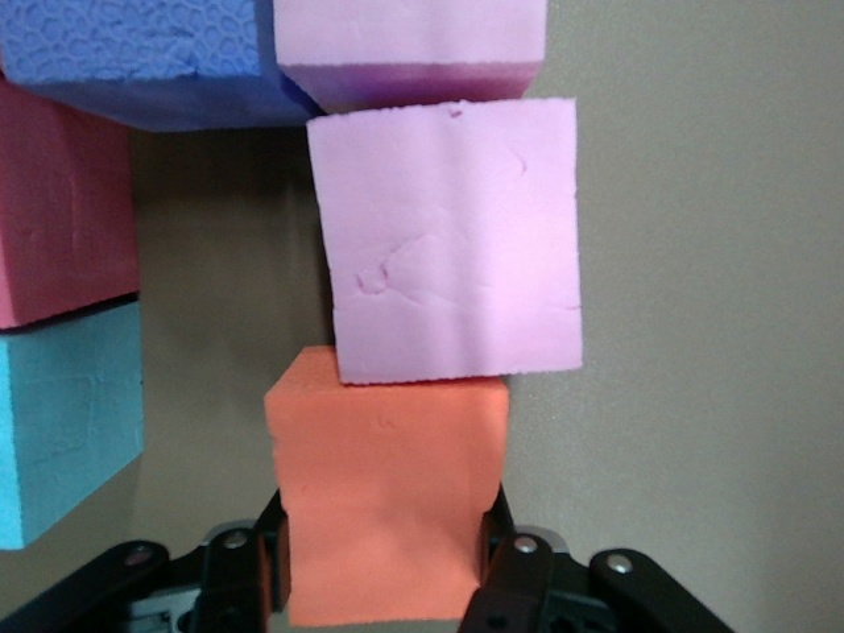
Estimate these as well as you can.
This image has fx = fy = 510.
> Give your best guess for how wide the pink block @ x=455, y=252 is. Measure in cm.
Approximately 5.8 cm
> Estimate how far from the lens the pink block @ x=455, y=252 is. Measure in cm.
Approximately 11.7 cm
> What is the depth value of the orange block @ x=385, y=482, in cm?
Approximately 12.4 cm
